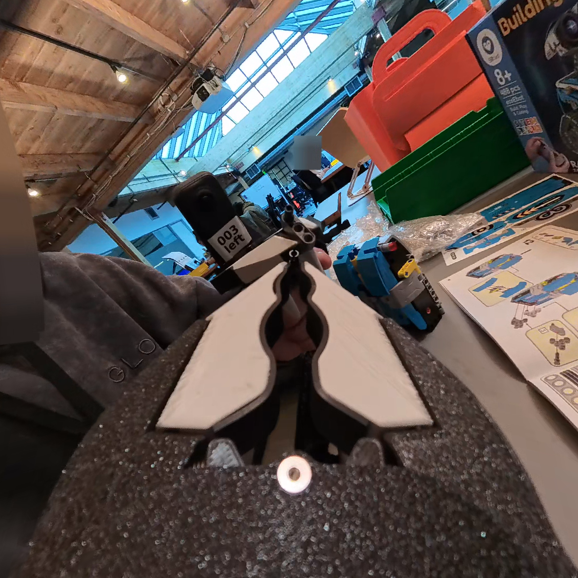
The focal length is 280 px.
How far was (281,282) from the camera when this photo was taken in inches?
4.65

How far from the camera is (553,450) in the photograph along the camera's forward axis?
0.157 meters

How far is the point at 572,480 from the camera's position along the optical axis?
0.468 feet

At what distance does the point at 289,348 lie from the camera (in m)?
0.274

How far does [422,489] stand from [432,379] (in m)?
0.030

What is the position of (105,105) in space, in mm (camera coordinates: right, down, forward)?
(-2630, -2629, 4230)

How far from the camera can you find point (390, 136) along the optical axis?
2.135ft

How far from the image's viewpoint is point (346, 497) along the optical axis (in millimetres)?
47

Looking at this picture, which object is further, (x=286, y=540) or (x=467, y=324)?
(x=467, y=324)

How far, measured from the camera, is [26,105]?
3121 mm

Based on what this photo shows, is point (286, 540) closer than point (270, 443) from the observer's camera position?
Yes

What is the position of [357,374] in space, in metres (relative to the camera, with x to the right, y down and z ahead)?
(0.019, 0.023, 0.074)

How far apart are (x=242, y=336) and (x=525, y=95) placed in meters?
0.482

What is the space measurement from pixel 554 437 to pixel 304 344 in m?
0.178

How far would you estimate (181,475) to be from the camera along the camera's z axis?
2.03 inches

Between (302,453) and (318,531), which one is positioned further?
(302,453)

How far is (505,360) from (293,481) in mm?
242
